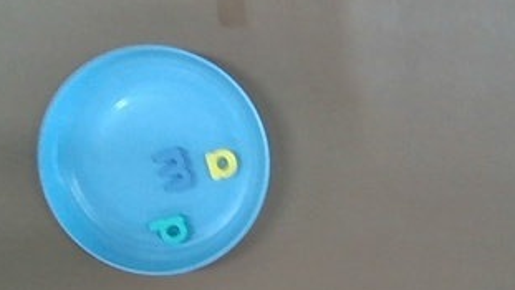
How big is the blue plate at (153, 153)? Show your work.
Real span ≈ 19.8 cm
Edges: (38, 159), (269, 159)
Span in the image = 269 − 38 = 231 px
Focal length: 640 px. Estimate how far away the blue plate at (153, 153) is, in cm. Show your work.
Depth = focal length × real span ÷ span in the image = 640 × 19.8 ÷ 231 = 54.9 cm
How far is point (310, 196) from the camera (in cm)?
57.8
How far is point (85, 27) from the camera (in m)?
0.56
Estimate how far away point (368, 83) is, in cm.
56.2
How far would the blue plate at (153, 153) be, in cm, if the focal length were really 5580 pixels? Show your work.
Depth = focal length × real span ÷ span in the image = 5580 × 19.8 ÷ 231 = 478.3 cm
